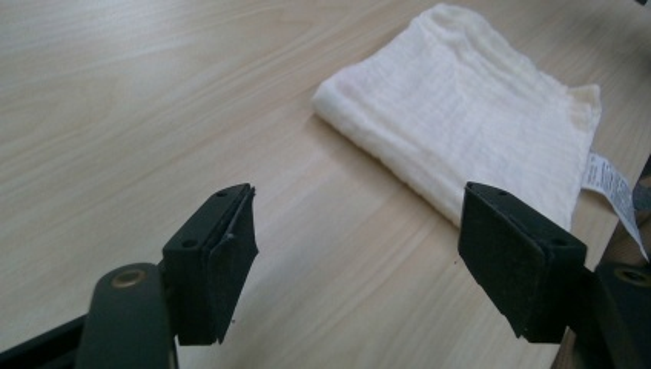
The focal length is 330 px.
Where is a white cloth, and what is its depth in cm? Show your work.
Position in the image: (449, 105)
Edges: (367, 59), (580, 187)
Apparent size = sqrt((580 - 367)**2 + (187 - 59)**2) = 249 px
Physical size ~ 16.2 cm
Distance = focal length * physical size / apparent size = 330 * 16.2 / 249 = 21.5 cm
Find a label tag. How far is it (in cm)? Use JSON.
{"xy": [604, 180], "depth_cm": 22.9}
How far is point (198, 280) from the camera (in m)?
0.066
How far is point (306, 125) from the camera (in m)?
0.195
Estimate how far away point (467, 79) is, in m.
0.237
